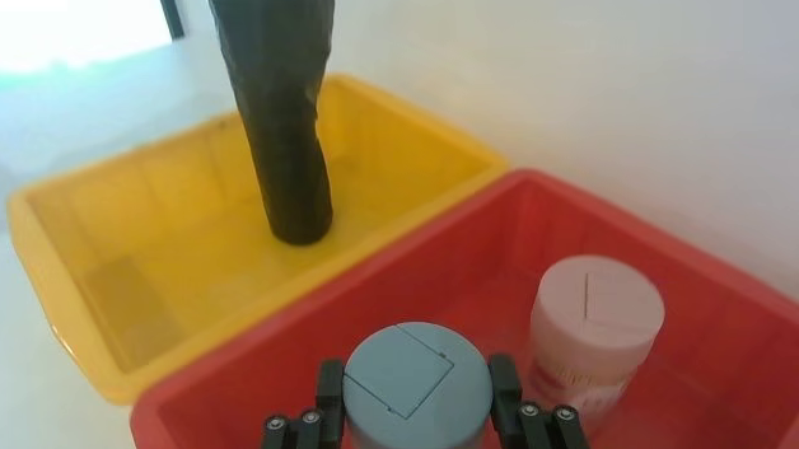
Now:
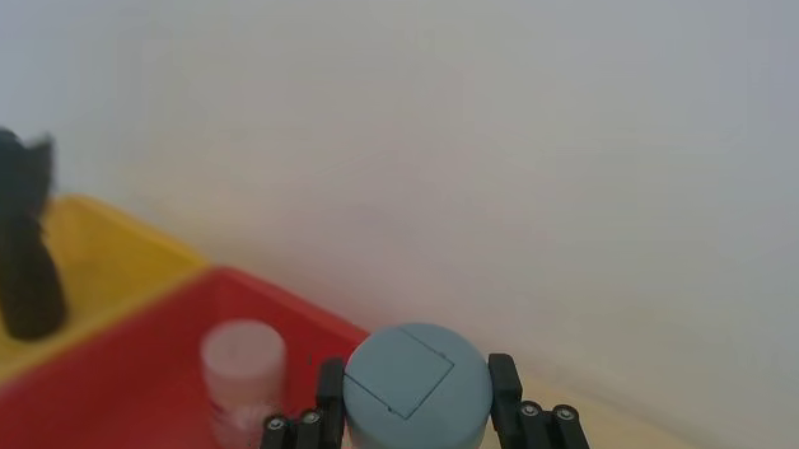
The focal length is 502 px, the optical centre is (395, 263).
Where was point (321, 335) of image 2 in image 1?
[647, 248]
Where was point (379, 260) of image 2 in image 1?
[740, 138]
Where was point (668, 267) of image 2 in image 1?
out of view
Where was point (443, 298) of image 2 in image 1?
out of view
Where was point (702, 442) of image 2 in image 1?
out of view
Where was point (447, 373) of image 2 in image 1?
moved
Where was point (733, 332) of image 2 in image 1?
out of view
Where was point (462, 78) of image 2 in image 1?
out of view
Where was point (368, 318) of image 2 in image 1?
[688, 228]
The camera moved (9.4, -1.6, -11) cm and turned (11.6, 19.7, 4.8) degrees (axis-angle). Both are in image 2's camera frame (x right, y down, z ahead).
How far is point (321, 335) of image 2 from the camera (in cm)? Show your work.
Match in image 1: (647, 248)
Lens distortion: small
With the camera's turn undone = (647, 248) rotated by (-11.6, -19.7, -4.8) degrees = (460, 335)
Disparity in x = 460 − 321 = 139 px
Pixels from centre = 460 − 395 = 65 px
Depth = (focal length × move right − pixels from centre × move ahead) / disparity = (502 × 9.4 − 65 × (-11)) / 139 = (4718.8 − (-715)) / 139 = 5433.8 / 139 = 39.1 cm
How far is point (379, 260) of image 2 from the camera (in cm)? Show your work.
Match in image 1: (740, 138)
Lens distortion: small
With the camera's turn undone = (740, 138) rotated by (-11.6, -19.7, -4.8) degrees = (516, 236)
Disparity in x = 516 − 379 = 137 px
Pixels from centre = 516 − 395 = 121 px
Depth = (focal length × move right − pixels from centre × move ahead) / disparity = (502 × 9.4 − 121 × (-11)) / 137 = (4718.8 − (-1331)) / 137 = 6049.8 / 137 = 44.2 cm
